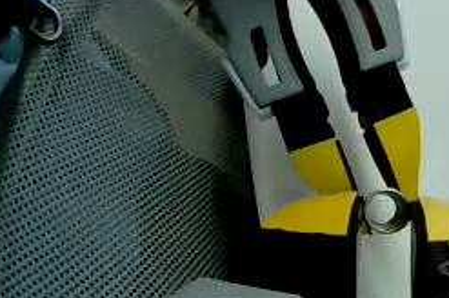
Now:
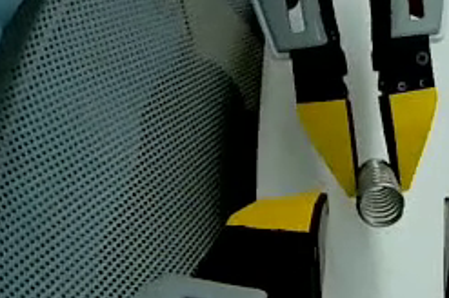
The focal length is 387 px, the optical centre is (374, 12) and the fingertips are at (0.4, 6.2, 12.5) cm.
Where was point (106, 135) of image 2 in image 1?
[102, 235]
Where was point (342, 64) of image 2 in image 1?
[323, 107]
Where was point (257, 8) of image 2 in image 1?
[231, 72]
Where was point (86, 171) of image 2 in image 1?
[88, 273]
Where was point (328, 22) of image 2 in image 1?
[300, 70]
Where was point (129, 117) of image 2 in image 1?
[123, 215]
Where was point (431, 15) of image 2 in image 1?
[393, 43]
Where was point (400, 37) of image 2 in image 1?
[370, 69]
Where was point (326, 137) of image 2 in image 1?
[324, 178]
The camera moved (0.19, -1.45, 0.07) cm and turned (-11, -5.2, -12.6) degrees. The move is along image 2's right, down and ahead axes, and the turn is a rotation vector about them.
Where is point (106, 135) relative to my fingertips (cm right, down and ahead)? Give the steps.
Match in image 1: (102, 235)
Lens distortion: too large to triangulate
Estimated depth ≈ 17.3 cm
Right of the camera ≈ -15.2 cm
Down from the camera ≈ 7.0 cm
From the fingertips = (right, down, depth) - fingertips = (-15.2, 7.0, 17.3) - (0.4, 6.2, 12.5) = (-15.6, 0.8, 4.8) cm
Would the fingertips close on that exact spot? no
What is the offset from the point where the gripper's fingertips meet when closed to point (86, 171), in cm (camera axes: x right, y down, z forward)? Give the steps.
Match in image 1: (88, 273)
Lens distortion: too large to triangulate
Estimated depth ≈ 15.4 cm
Right of the camera ≈ -15.7 cm
Down from the camera ≈ 8.7 cm
From the fingertips = (right, down, depth) - fingertips = (-15.7, 8.7, 15.4) - (0.4, 6.2, 12.5) = (-16.1, 2.5, 2.9) cm
Would the fingertips close on that exact spot? no
